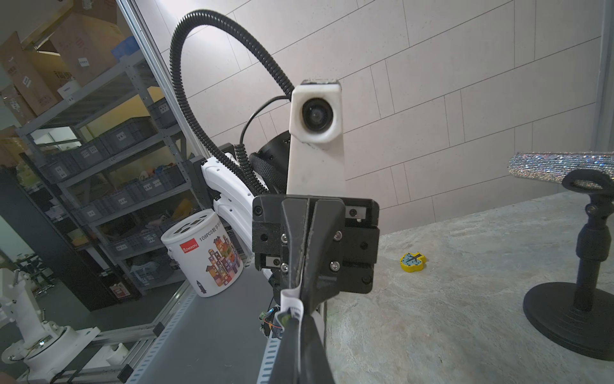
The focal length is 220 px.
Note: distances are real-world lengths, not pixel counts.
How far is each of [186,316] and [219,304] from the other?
0.385 feet

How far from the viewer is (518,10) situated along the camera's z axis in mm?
474

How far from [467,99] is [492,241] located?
0.335m

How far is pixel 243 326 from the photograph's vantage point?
0.553 m

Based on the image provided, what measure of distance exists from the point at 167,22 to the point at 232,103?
0.254 metres

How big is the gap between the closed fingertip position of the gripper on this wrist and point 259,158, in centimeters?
19.4

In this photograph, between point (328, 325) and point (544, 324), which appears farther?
point (328, 325)

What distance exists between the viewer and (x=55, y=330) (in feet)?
2.274

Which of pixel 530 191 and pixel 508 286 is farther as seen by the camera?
pixel 530 191

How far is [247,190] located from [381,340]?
0.355 metres

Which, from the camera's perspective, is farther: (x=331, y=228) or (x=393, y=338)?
(x=393, y=338)

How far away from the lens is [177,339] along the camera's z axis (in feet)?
1.982

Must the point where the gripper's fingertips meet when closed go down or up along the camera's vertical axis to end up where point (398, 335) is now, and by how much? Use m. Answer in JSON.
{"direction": "down", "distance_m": 0.175}

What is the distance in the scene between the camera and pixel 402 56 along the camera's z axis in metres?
0.542

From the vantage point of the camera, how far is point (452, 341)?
1.167 feet

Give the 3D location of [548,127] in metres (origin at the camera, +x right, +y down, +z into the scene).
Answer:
(0.630, -0.180, 0.540)

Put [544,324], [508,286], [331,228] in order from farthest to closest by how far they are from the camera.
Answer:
[508,286]
[544,324]
[331,228]

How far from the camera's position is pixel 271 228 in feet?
0.571

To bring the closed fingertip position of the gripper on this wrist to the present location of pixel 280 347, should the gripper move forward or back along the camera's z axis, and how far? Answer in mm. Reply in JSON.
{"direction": "back", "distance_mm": 24}

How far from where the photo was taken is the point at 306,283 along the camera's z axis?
11.1 cm

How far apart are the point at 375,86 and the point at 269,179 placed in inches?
19.04

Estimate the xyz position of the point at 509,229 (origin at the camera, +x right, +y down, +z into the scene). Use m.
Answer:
(0.493, 0.055, 0.499)

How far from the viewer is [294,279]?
112 millimetres

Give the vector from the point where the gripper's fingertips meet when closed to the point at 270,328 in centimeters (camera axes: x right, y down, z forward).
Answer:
(-6.2, 21.4, 39.6)

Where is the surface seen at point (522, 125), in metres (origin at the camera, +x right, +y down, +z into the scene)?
(0.574, -0.187, 0.549)

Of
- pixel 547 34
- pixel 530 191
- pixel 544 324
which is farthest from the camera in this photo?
pixel 530 191

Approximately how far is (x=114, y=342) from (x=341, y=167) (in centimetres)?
93.2
